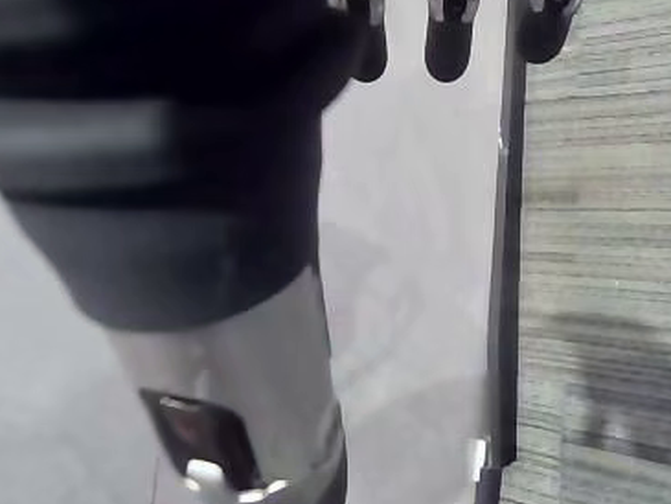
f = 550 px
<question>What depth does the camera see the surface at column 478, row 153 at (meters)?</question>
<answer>roughly 0.603 meters</answer>
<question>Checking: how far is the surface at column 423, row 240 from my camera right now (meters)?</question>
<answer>roughly 0.506 meters</answer>
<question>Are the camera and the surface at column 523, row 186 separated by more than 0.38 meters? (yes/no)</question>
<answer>yes</answer>
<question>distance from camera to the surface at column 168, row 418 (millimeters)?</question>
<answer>roughly 84 millimeters</answer>
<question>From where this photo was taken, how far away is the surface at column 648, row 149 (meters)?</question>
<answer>roughly 0.618 meters</answer>
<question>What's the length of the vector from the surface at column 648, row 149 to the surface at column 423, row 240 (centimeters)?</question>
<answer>roughly 32.3 centimeters</answer>
